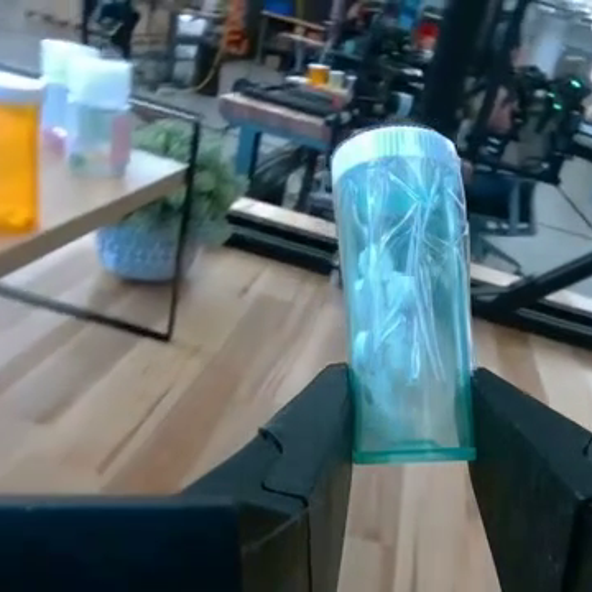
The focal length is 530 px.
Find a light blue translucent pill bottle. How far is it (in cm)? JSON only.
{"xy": [395, 163], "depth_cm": 11.1}
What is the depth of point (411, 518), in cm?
33.5
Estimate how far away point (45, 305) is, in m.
0.436
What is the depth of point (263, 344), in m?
0.469
